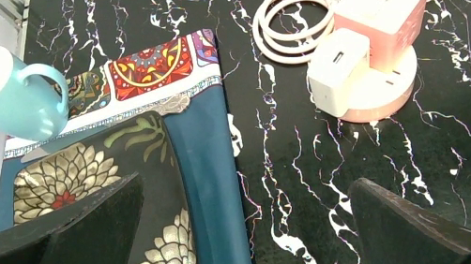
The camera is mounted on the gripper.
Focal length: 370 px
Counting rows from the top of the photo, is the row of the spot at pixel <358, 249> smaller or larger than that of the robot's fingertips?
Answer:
The row number is larger for the spot at pixel <358, 249>.
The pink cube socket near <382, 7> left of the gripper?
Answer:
no
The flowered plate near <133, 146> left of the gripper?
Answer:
yes
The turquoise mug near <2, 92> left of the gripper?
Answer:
yes
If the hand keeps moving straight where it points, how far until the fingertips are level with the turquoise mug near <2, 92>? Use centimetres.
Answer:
18.8cm in the pointing direction.
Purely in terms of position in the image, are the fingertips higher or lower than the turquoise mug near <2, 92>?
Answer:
In the image, the fingertips appear lower than the turquoise mug near <2, 92>.
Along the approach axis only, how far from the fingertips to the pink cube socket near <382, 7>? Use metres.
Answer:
0.196m or so.
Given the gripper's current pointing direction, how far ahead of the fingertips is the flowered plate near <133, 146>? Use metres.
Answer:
It's 0.168m.
